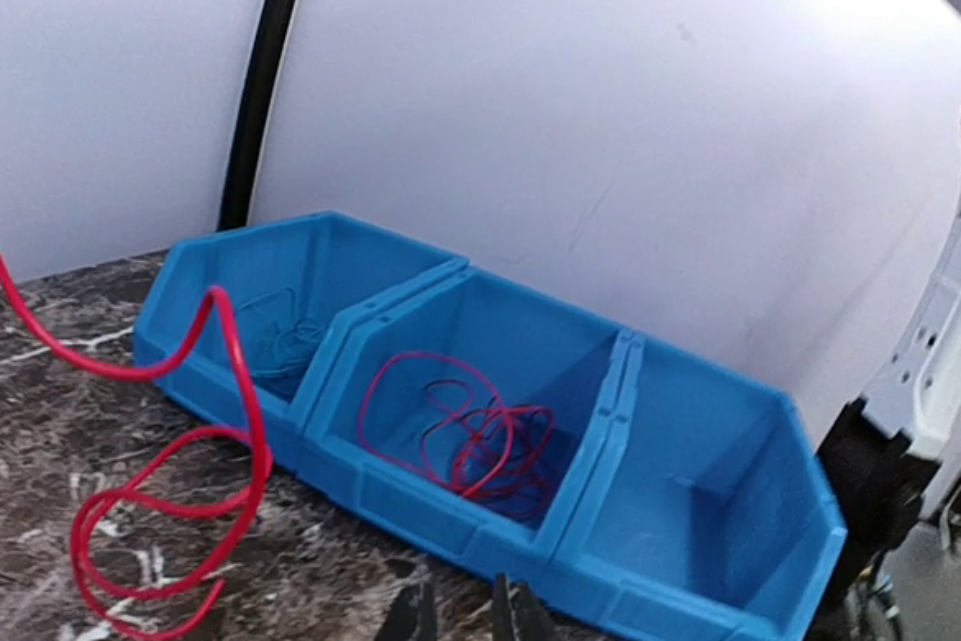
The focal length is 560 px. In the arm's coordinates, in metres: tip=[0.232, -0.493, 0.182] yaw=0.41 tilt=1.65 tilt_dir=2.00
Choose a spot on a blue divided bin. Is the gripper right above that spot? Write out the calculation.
Blue divided bin: at (704, 538)
Where the gripper would land: below the picture
Offset right in the picture ≈ 0.243 m
Offset up in the picture ≈ 0.237 m
Picture right, in the arm's axes = (cos(yaw), sin(yaw)) = (cos(0.41), sin(0.41)) = (0.917, 0.399)
Picture up, in the arm's axes = (-sin(yaw), cos(yaw)) = (-0.399, 0.917)
Move = offset right × picture right + offset up × picture up = 0.243 × (0.917, 0.399) + 0.237 × (-0.399, 0.917) = (0.128, 0.314) m
New position = tip + move = (0.232, -0.493) + (0.128, 0.314) = (0.360, -0.179) m
Distance to move = √(0.128² + 0.314²) = 0.339 m
Lined up (within 0.02 m)? 0.339 ≥ 0.02, so no
